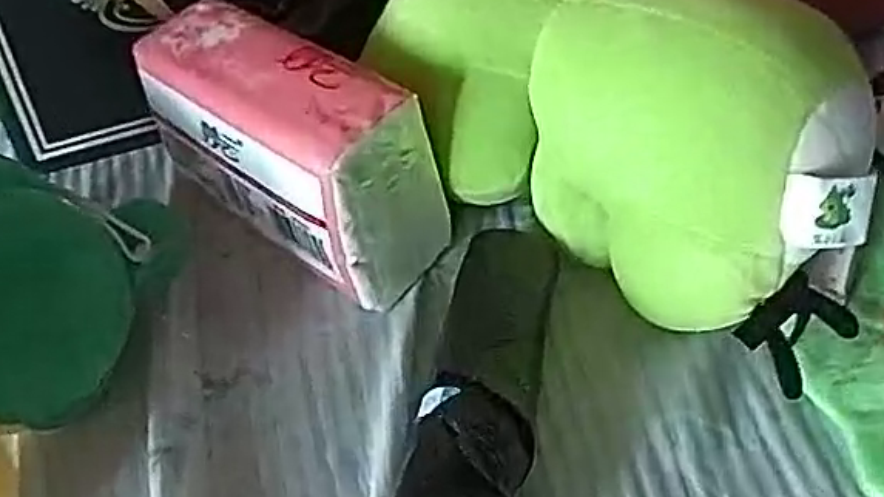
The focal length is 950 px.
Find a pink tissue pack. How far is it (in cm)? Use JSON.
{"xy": [295, 147], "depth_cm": 31.9}
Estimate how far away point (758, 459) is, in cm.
31.0
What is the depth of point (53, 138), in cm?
44.1
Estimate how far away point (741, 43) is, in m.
0.29
